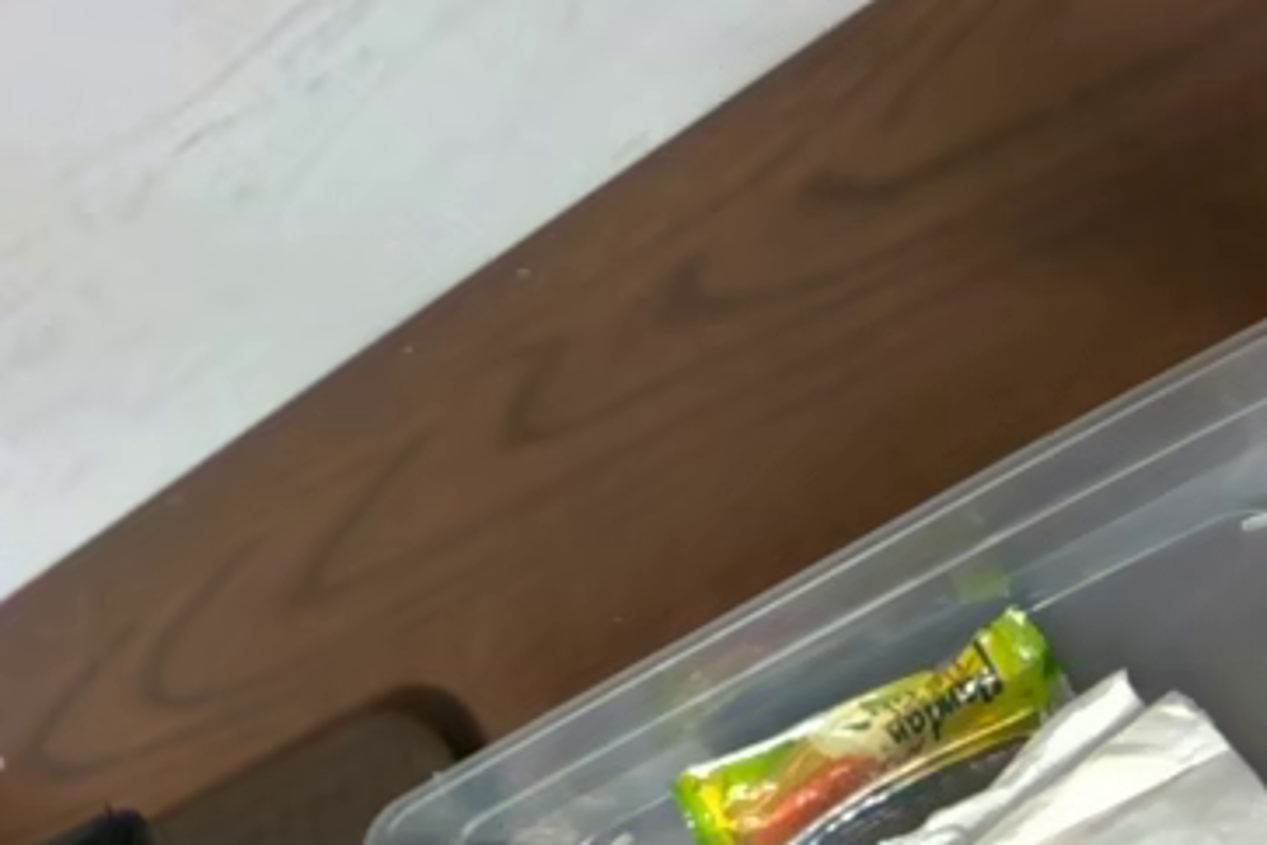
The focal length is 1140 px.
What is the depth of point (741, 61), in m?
0.495
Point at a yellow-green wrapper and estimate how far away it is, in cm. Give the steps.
Position in the image: (769, 797)
Endpoints: (701, 842), (1057, 664)
Span in pixels = sqrt((1057 - 701)^2 + (842 - 664)^2) = 398 px
Real span: about 12.9 cm
Depth = focal length * real span / span in pixels = 1140 * 12.9 / 398 = 36.9 cm
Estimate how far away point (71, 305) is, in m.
0.491
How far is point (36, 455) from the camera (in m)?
0.561
